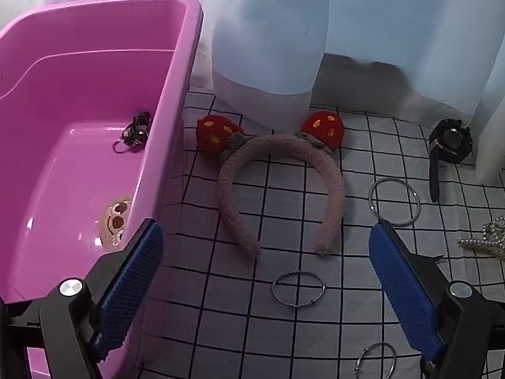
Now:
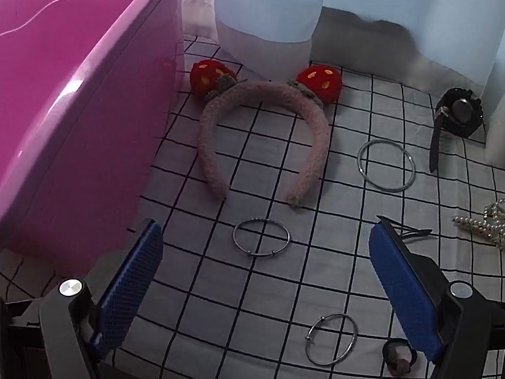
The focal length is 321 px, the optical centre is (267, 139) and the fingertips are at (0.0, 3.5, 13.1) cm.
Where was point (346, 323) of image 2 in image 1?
[385, 349]
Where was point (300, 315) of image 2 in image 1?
[346, 351]
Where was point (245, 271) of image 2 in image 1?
[290, 322]
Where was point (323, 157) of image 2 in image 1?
[342, 205]
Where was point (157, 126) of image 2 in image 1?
[175, 191]
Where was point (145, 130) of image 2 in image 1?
[164, 195]
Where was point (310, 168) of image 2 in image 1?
[333, 217]
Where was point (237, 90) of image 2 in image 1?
[249, 147]
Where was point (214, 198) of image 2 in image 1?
[247, 259]
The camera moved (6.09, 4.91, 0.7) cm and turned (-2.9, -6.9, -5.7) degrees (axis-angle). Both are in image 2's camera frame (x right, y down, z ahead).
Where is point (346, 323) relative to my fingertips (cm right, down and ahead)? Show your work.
In image 1: (385, 349)
Lens distortion: too large to triangulate
Depth by eye ≈ 25.3 cm
Right of the camera ≈ 7.2 cm
Down from the camera ≈ 16.9 cm
From the fingertips = (right, down, depth) − fingertips = (7.2, 16.9, 25.3) − (0.0, 3.5, 13.1) = (7.2, 13.4, 12.2) cm
If I closed now, would that point be between the fingertips? no
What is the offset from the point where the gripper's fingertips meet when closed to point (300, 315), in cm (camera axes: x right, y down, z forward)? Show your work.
In image 1: (346, 351)
Lens distortion: too large to triangulate
Depth by eye ≈ 25.8 cm
Right of the camera ≈ 3.0 cm
Down from the camera ≈ 15.9 cm
From the fingertips = (right, down, depth) − fingertips = (3.0, 15.9, 25.8) − (0.0, 3.5, 13.1) = (3.0, 12.4, 12.7) cm
If I closed now, would that point be between the fingertips? no
